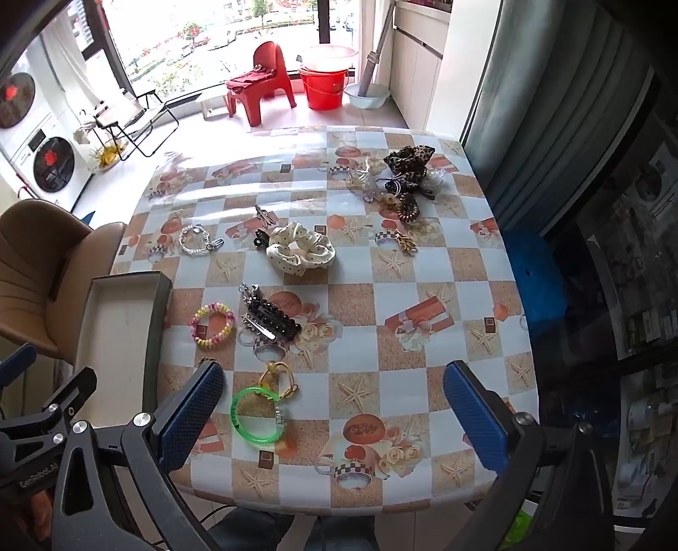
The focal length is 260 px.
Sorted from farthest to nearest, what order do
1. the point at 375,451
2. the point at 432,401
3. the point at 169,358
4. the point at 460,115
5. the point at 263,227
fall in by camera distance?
the point at 460,115
the point at 263,227
the point at 169,358
the point at 432,401
the point at 375,451

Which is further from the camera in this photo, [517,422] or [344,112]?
[344,112]

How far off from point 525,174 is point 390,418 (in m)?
0.61

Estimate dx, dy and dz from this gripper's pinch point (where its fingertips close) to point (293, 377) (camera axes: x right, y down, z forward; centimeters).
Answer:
(-5.1, 7.6, 19.2)

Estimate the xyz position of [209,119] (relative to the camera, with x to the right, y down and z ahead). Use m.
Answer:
(-0.969, -1.354, 1.579)

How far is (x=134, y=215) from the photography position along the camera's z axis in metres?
0.46

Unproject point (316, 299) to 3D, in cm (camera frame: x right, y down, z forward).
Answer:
(-2.3, 1.4, 37.3)

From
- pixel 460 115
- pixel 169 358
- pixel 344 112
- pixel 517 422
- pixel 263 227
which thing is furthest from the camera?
pixel 344 112

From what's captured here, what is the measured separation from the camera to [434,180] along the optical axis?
0.45 meters

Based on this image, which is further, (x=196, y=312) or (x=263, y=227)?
(x=263, y=227)

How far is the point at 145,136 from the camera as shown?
62.42 inches

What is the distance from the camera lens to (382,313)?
14.27 inches

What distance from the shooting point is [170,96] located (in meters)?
1.48

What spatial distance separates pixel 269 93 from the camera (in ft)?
5.25

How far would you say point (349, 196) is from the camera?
0.45m

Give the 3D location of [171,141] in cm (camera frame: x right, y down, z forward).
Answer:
(-123.9, -114.5, 149.4)

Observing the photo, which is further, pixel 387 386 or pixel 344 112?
pixel 344 112

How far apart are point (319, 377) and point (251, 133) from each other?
22.21 inches

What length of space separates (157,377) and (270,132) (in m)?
0.57

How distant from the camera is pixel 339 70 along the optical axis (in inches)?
48.67

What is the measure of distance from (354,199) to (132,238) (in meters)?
0.47

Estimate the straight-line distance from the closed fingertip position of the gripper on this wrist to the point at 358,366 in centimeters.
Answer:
21.7

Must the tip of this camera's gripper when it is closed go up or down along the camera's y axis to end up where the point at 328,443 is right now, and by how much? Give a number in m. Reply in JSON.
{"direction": "down", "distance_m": 0.159}

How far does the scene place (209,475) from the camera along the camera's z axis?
10.41 inches

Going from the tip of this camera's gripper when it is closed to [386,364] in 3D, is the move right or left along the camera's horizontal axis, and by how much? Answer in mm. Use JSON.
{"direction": "right", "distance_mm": 71}

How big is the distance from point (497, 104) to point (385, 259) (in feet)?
1.35

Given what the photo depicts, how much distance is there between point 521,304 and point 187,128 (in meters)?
2.32
